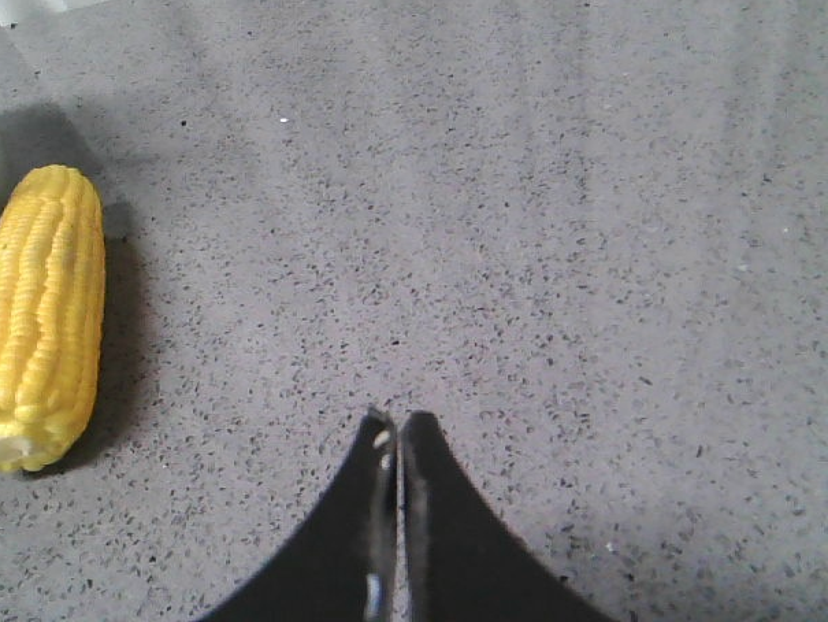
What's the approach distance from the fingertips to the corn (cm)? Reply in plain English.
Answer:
Roughly 11.9 centimeters.
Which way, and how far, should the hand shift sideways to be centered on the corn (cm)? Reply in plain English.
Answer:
Maybe 12.7 centimeters to the left.
